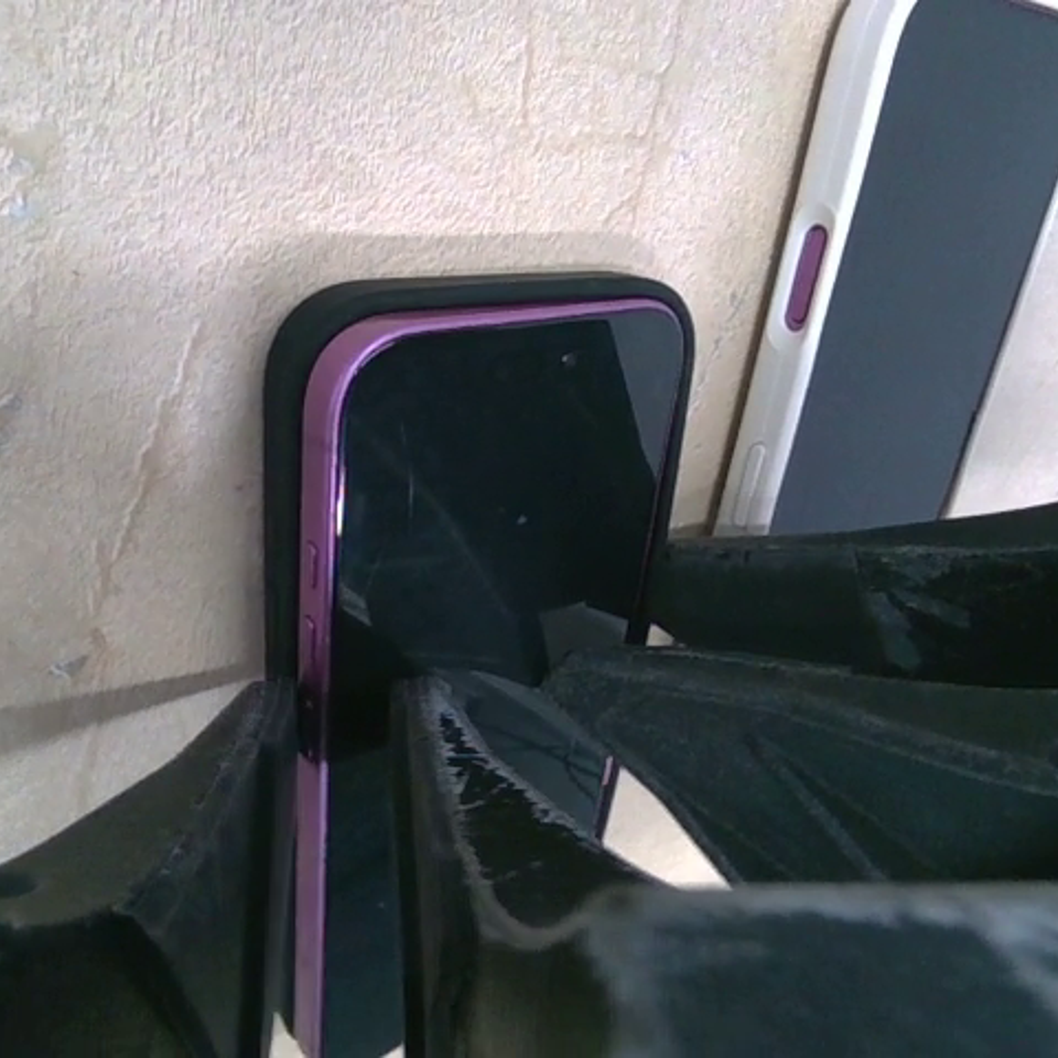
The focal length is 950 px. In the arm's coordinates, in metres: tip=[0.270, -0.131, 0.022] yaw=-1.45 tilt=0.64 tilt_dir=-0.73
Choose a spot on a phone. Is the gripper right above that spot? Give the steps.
Phone: pixel (957, 89)
Going straight down, the gripper lands at: (348, 698)
Error right in the image ~ 0.125 m
Error up in the image ~ 0.089 m
Image right, in the arm's axes = (cos(yaw), sin(yaw)) = (cos(-1.45), sin(-1.45)) = (0.121, -0.993)
Image up, in the arm's axes = (-sin(yaw), cos(yaw)) = (0.993, 0.121)
Move = error right * image right + error up * image up = 0.125 * (0.121, -0.993) + 0.089 * (0.993, 0.121) = (0.104, -0.113) m
Target = tip + move = (0.270, -0.131) + (0.104, -0.113) = (0.374, -0.244) m
Length of the move = sqrt(0.104**2 + (-0.113)**2) = 0.154 m
Lined up (within 0.02 m)? 0.154 >= 0.02, so no
